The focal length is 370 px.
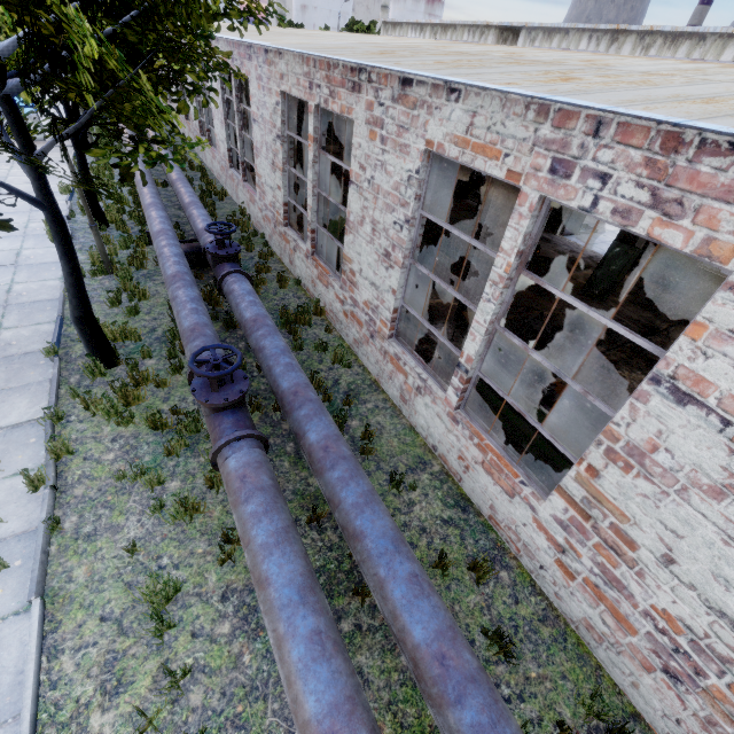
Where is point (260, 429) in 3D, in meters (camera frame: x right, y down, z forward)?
(-1.83, 1.08, 6.34)

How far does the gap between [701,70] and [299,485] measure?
844 centimetres

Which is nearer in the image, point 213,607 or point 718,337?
point 718,337

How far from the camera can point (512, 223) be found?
13.1 feet

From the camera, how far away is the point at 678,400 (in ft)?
9.92

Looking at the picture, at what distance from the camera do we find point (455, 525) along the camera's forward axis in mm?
5434

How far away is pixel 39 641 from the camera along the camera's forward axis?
12.5 feet

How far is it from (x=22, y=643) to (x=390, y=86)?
8024 mm

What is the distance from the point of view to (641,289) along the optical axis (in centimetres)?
1175

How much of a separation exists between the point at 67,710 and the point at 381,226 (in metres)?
7.00

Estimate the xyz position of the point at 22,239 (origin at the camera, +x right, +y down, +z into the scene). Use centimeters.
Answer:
(-976, -362, 1040)

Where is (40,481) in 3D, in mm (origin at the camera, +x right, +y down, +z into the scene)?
(-4508, 1577, 5070)

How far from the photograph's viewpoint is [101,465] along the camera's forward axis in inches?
216

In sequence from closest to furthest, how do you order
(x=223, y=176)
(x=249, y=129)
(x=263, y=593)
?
(x=263, y=593) < (x=223, y=176) < (x=249, y=129)

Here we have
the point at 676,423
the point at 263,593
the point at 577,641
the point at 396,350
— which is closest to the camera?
the point at 676,423

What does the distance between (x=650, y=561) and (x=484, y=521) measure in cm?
227

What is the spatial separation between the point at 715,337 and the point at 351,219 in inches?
228

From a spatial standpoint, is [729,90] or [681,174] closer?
[681,174]

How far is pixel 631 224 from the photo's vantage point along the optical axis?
3020mm

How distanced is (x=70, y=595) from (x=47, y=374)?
4.27 meters

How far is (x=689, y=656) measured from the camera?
3426 millimetres

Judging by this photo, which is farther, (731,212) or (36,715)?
(36,715)

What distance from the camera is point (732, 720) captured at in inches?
127
